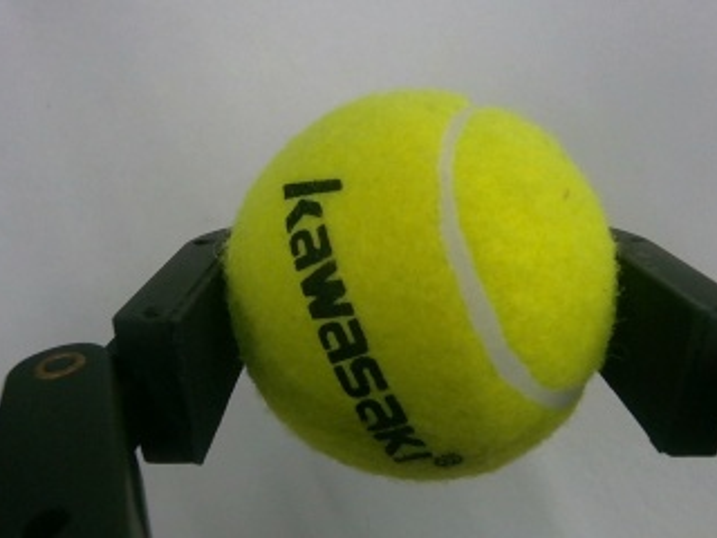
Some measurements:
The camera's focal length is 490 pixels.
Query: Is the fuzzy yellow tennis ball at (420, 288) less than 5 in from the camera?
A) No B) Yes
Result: B
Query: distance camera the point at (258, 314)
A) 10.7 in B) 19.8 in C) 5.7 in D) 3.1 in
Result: D
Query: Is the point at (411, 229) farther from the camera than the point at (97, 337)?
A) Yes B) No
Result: B
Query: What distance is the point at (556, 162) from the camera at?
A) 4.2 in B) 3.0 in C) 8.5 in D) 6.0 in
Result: B
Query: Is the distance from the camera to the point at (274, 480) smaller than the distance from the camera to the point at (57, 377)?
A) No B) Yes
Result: A
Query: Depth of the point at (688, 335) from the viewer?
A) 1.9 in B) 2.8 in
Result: B
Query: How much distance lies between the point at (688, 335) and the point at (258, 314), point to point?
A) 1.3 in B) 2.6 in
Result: B
